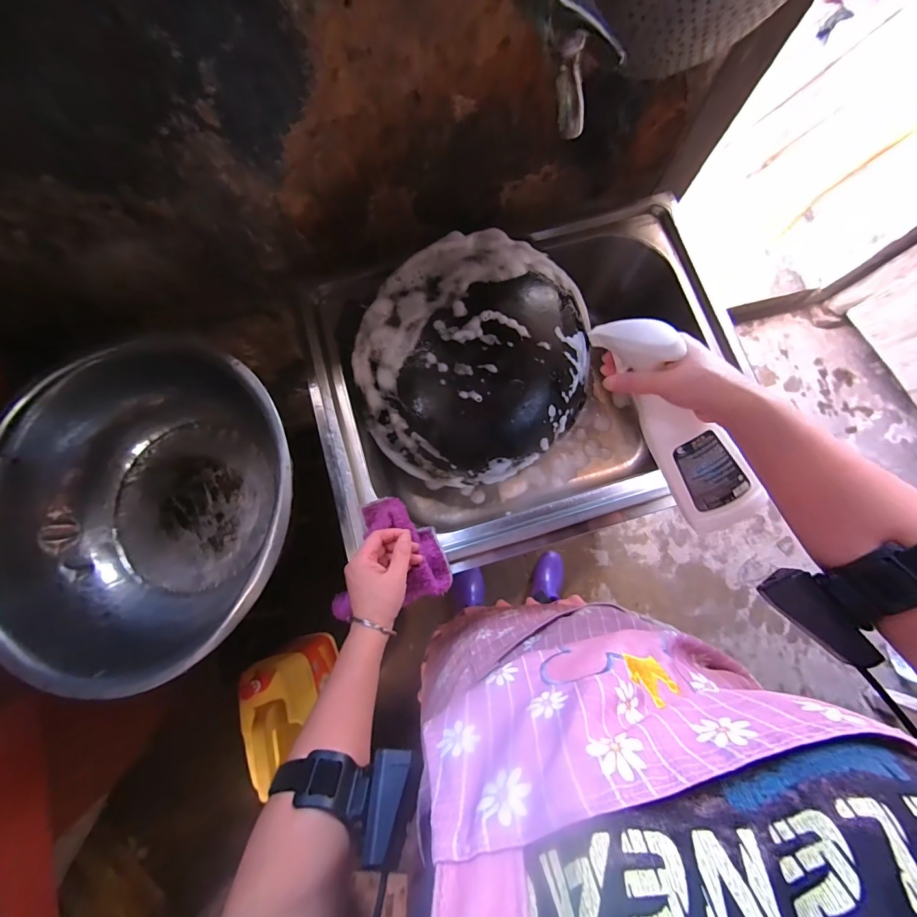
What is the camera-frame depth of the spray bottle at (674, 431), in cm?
40.2
